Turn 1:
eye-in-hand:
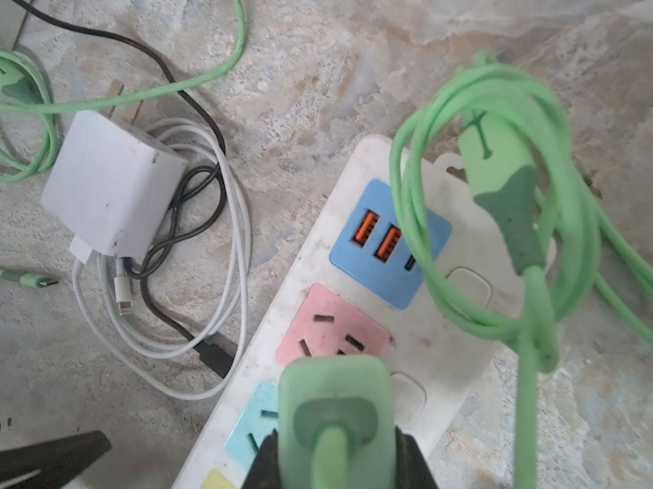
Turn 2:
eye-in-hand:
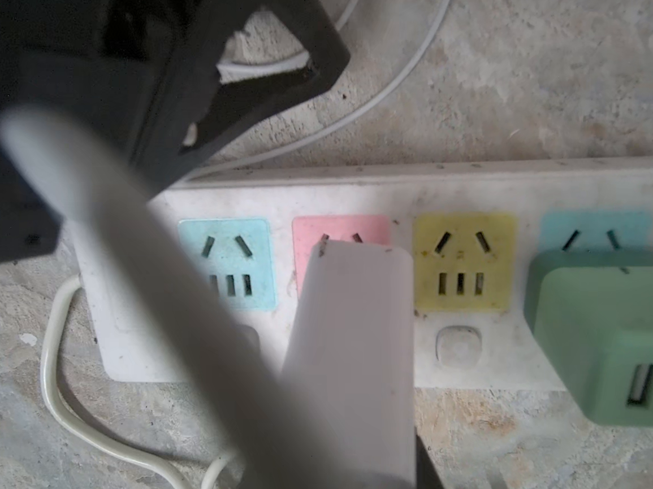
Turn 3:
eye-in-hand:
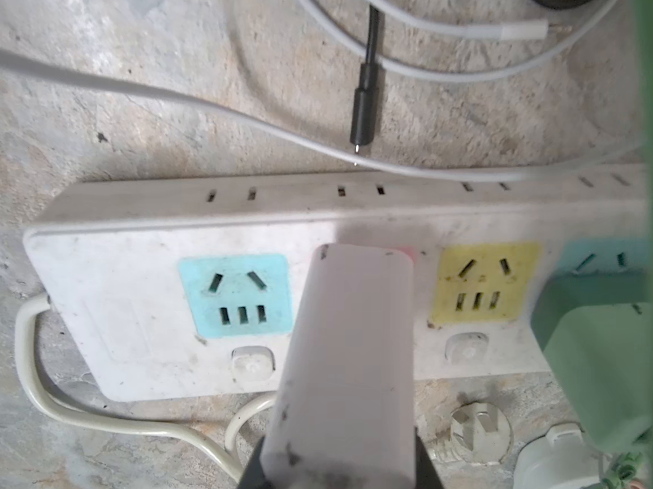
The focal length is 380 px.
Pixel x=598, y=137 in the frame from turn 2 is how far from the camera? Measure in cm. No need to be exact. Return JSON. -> {"answer_cm": 14}
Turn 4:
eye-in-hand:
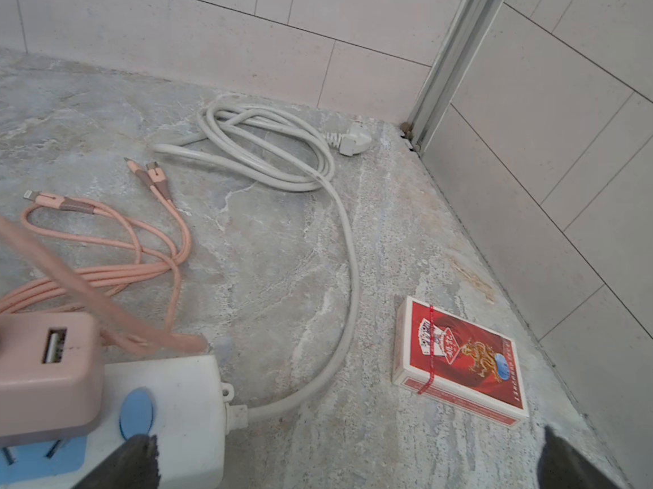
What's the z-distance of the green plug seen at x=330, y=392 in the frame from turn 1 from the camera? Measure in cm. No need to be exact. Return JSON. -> {"answer_cm": 8}
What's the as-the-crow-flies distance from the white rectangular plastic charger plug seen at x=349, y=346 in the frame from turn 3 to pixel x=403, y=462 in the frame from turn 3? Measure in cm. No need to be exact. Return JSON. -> {"answer_cm": 2}
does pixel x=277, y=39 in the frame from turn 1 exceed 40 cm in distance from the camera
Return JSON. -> {"answer": false}
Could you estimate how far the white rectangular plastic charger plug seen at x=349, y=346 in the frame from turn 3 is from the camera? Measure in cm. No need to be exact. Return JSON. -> {"answer_cm": 8}
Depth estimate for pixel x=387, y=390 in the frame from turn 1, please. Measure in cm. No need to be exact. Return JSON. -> {"answer_cm": 8}
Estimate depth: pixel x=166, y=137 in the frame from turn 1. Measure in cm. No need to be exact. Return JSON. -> {"answer_cm": 20}
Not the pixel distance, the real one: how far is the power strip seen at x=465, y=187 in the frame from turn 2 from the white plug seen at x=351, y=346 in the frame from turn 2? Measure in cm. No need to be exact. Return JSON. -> {"answer_cm": 7}
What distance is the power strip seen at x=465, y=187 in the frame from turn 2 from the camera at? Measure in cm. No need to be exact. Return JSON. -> {"answer_cm": 12}
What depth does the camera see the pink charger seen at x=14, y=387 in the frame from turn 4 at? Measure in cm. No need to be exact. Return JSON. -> {"answer_cm": 12}
